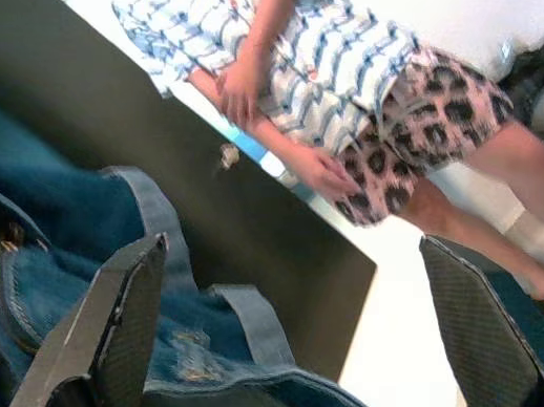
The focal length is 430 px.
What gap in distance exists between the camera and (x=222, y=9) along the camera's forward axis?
0.932 m

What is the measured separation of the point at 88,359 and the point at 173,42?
104.7 cm

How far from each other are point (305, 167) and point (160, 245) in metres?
0.719

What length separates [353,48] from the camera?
30.01 inches

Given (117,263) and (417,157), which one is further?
(417,157)

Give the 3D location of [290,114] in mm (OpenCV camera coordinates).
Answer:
(35, -175, 838)

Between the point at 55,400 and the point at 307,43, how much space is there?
81.0 cm

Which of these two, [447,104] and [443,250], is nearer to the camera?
[443,250]

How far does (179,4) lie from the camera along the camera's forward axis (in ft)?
3.205

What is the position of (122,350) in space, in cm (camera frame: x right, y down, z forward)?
(-2.8, 2.7, 7.9)

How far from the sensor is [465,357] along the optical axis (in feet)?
0.307

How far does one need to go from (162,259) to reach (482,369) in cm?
7.5

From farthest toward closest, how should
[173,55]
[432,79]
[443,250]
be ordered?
[173,55], [432,79], [443,250]

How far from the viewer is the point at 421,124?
790 millimetres

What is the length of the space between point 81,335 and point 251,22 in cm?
84.9

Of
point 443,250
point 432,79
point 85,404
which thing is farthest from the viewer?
point 432,79

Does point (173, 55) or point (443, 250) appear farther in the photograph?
point (173, 55)

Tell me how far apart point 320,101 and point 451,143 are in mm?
251

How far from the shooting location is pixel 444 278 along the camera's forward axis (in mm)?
104

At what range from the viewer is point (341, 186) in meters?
0.814

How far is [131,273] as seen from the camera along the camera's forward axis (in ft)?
0.292

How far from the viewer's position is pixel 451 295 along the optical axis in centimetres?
10.1

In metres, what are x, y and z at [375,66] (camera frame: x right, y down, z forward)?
(0.181, -0.241, 0.748)
